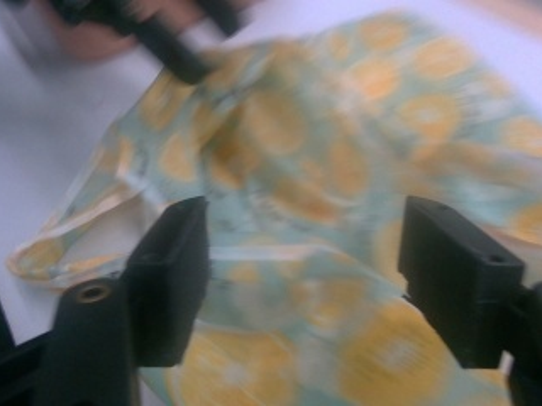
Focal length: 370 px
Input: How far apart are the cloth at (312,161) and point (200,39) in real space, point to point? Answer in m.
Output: 0.183 m
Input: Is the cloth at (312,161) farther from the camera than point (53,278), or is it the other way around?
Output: The cloth at (312,161)
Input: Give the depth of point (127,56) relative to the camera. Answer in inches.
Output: 13.2 in
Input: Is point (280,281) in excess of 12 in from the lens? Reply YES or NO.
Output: NO
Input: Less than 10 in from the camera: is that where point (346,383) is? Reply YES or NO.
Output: YES
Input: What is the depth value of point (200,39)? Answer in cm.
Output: 35.0 cm
